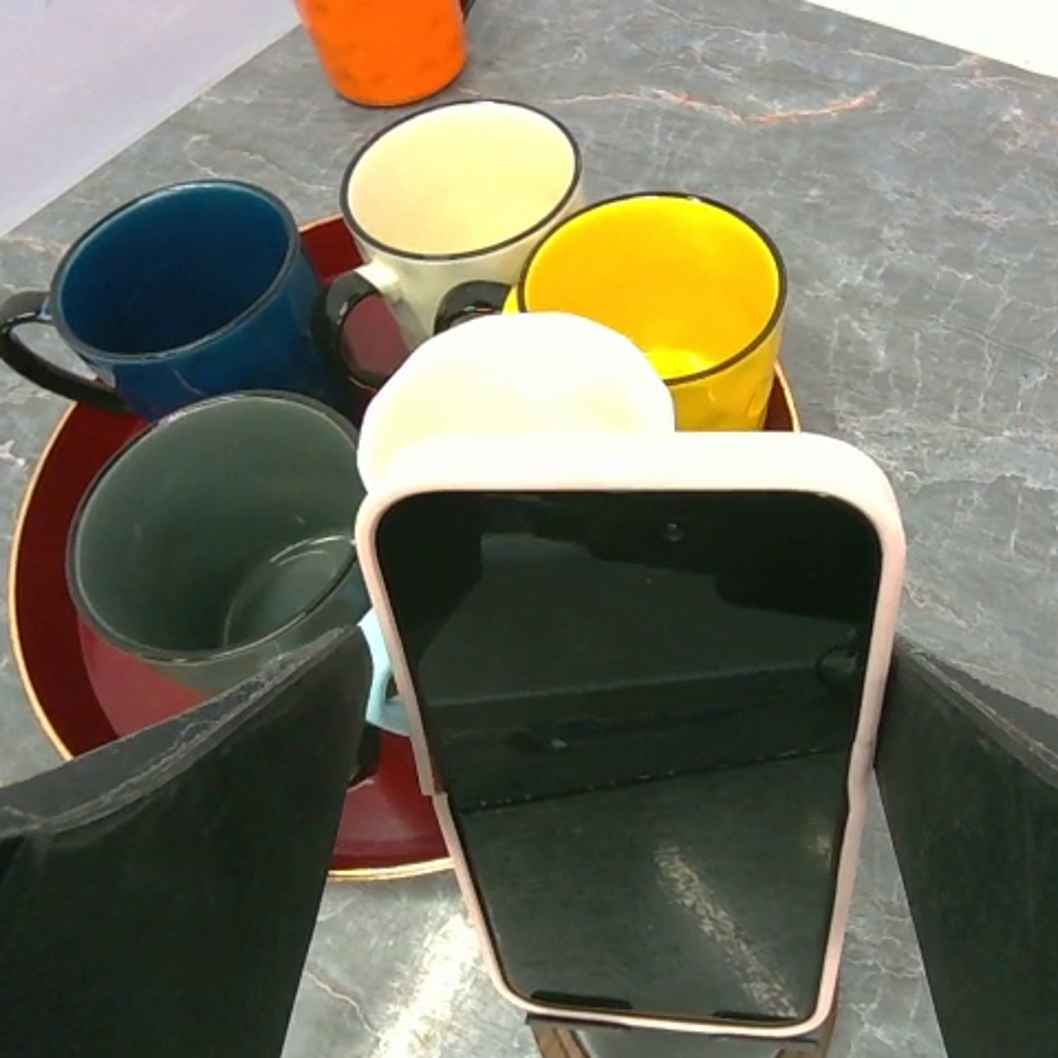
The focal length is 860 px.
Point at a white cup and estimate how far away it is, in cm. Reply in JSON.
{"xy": [452, 197], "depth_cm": 35.3}
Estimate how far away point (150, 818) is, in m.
0.082
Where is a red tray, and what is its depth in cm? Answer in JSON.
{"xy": [389, 838], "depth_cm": 27.5}
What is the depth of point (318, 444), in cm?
27.4
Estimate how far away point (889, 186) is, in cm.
42.5
